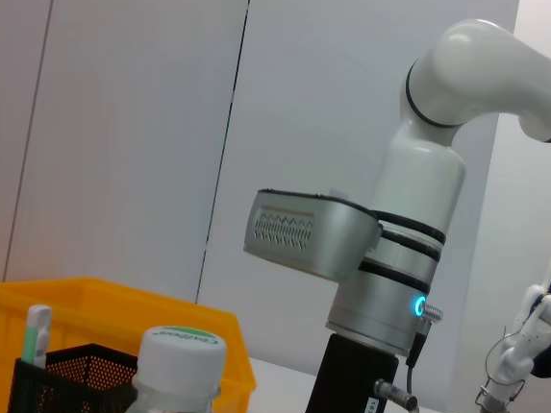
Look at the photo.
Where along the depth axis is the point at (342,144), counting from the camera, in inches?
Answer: 34.6 inches
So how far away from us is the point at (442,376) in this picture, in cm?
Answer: 81.7 centimeters
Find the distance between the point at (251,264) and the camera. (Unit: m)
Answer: 0.906 meters
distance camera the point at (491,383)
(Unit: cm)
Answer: 183.4 centimeters
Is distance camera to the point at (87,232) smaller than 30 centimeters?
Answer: No
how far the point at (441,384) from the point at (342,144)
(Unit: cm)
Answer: 37.1 centimeters
